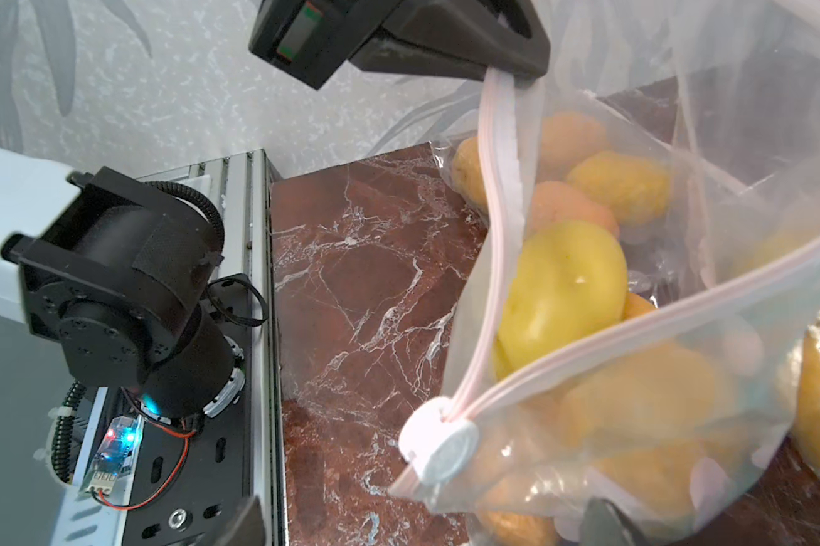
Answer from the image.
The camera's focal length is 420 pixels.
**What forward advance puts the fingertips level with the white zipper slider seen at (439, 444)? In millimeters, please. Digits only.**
34

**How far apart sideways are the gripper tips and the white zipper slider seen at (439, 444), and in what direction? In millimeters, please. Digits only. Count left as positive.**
-5

